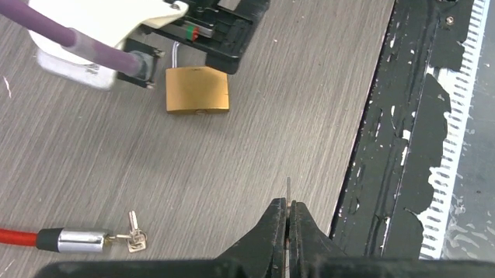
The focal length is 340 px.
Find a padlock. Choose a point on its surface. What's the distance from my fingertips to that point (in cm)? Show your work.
Where the fingertips would meet: at (284, 206), depth ≈ 14.9 cm
Padlock: at (196, 83), depth ≈ 36.5 cm
Forward = object depth - fingertip depth = 36.5 - 14.9 = 21.6 cm
Right of the fingertips ≈ -10.1 cm
Down from the fingertips ≈ -10.8 cm
Straight-line distance = √(forward² + right² + down²) = √(21.6² + (-10.1)² + (-10.8)²) = 26.2 cm
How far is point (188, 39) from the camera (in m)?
0.222
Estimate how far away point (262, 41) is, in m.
0.405
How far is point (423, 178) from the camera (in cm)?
39.6
